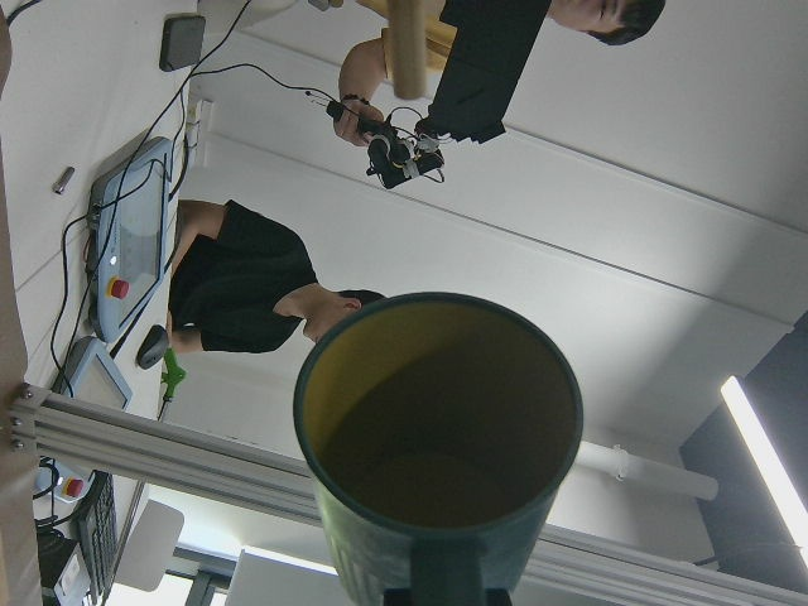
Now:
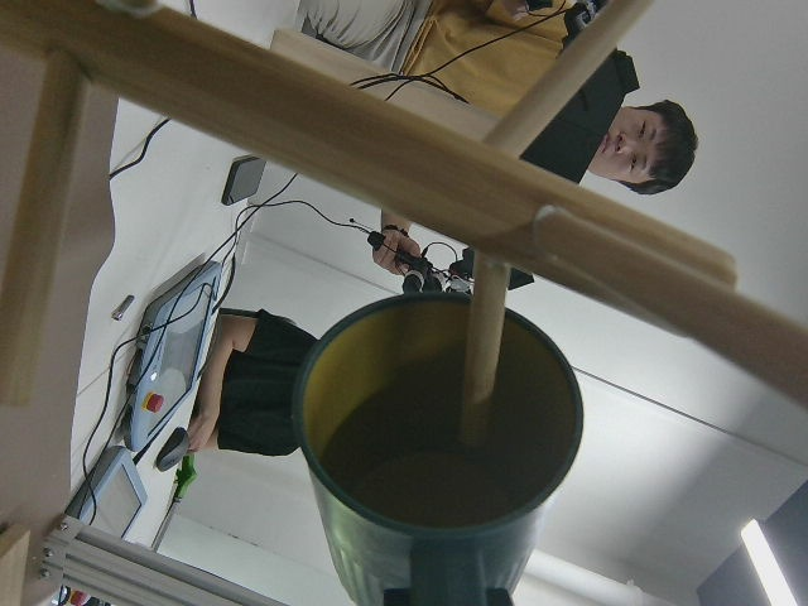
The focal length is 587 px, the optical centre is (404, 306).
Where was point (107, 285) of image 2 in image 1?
[39, 153]
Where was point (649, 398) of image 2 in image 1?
[630, 269]
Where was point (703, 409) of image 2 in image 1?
[682, 276]
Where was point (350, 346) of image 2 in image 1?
moved
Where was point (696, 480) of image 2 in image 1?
[677, 345]
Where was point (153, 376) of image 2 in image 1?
[113, 260]
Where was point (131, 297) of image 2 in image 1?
[72, 169]
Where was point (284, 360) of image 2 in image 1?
[258, 253]
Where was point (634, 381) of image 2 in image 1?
[614, 254]
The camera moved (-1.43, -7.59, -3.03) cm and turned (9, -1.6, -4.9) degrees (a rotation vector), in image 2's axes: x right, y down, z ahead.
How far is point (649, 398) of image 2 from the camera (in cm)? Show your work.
In image 1: (630, 269)
Lens distortion: small
Corrected for the turn = (630, 269) rotated by (-9, 1.6, 4.9) degrees = (649, 382)
Disparity in y = 382 − 398 = -16 px
Pixels from centre = 382 − 306 = 76 px
Depth = (focal length × move down − pixels from centre × move ahead) / disparity = (587 × (-7.59) − 76 × (-3.03)) / (-16) = (-4455.33 − (-230.28)) / (-16) = -4225.05 / (-16) = 264.1 cm
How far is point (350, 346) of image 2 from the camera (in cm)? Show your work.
In image 1: it moved, so can't triangulate
Estimated depth ≈ 18.3 cm
